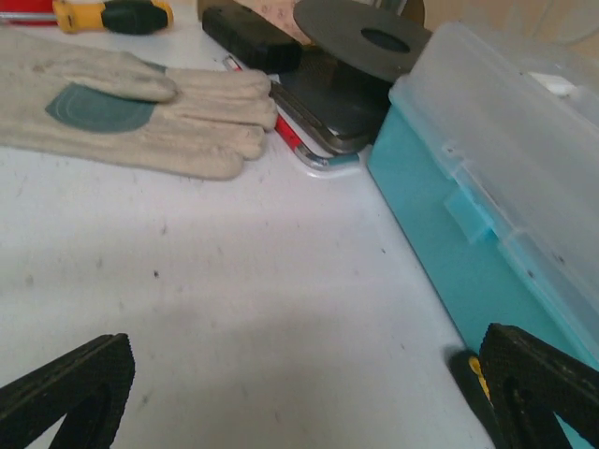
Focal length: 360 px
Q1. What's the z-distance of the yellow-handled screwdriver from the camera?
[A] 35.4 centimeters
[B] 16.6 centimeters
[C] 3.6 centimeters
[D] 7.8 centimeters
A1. [A]

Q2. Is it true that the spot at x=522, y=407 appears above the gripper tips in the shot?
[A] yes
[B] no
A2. [B]

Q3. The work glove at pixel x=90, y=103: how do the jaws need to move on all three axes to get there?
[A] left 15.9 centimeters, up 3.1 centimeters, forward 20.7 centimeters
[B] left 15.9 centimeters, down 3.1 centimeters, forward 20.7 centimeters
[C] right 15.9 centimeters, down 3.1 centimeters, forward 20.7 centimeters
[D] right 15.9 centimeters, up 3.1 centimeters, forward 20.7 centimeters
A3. [A]

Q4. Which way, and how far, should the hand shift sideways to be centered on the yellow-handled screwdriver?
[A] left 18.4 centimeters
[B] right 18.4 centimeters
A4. [A]

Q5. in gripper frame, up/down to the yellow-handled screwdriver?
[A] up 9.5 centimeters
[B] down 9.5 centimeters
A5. [A]

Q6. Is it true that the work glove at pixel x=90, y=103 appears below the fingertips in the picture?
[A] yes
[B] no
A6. [B]

